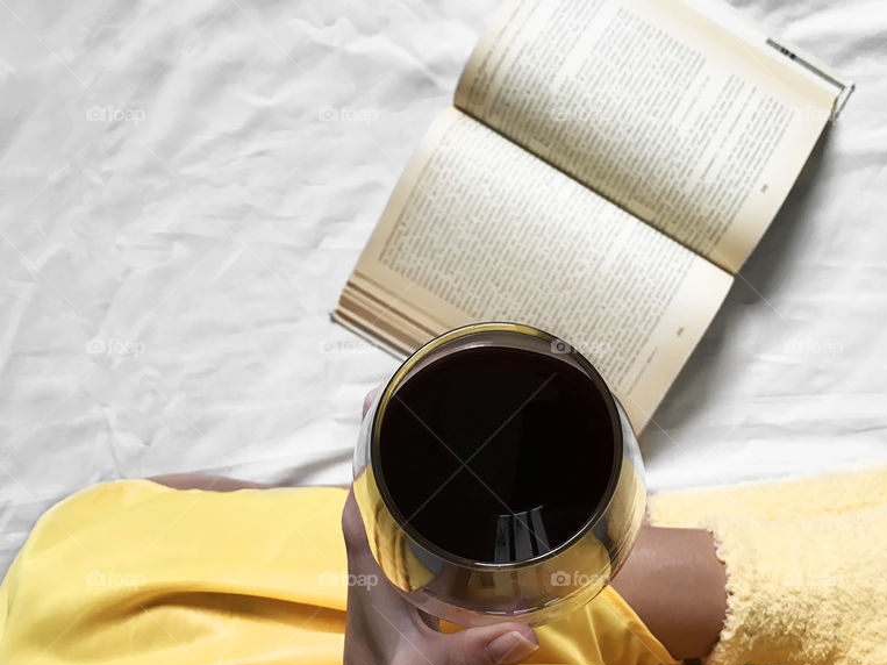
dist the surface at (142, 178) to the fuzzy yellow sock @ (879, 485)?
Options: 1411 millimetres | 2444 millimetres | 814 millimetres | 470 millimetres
470 millimetres
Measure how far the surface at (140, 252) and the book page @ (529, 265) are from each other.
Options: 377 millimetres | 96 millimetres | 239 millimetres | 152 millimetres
239 millimetres
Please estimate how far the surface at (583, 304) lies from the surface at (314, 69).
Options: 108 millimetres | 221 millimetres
221 millimetres
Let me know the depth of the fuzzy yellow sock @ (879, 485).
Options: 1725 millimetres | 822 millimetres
822 millimetres
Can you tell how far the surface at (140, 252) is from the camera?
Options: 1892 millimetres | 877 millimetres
877 millimetres
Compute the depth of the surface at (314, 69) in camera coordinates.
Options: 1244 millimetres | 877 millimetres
877 millimetres
